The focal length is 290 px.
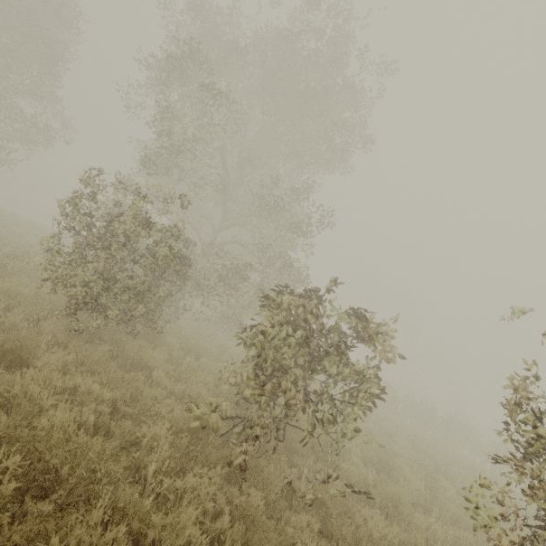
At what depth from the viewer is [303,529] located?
160 inches

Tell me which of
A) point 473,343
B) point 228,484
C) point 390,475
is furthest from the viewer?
point 473,343

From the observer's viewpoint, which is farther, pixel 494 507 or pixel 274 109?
pixel 274 109

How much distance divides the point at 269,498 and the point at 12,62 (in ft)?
71.0

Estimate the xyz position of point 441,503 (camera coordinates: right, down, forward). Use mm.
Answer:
(4142, 5674, 7189)

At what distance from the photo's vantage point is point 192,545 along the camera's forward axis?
2915mm

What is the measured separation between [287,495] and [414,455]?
780 cm

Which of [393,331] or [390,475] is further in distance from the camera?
[390,475]

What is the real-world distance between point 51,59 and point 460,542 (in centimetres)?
2472

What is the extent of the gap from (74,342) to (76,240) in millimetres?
2265

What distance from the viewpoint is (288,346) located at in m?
5.08

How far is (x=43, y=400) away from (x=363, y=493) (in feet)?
15.8

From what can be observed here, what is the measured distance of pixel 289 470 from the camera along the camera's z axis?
17.5 ft

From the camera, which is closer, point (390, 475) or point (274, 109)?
point (390, 475)

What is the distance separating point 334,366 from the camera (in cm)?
510

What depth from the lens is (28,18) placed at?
1572 cm

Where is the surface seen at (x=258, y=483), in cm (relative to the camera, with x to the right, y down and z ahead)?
(-21, 313, 434)

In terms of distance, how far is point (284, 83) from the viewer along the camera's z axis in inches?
602

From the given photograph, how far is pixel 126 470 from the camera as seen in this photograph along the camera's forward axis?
3754 millimetres

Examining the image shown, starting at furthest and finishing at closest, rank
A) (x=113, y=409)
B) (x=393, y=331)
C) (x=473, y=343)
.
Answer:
(x=473, y=343) → (x=393, y=331) → (x=113, y=409)

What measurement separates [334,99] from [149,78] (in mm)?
8266

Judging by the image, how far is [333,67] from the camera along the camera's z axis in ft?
43.5
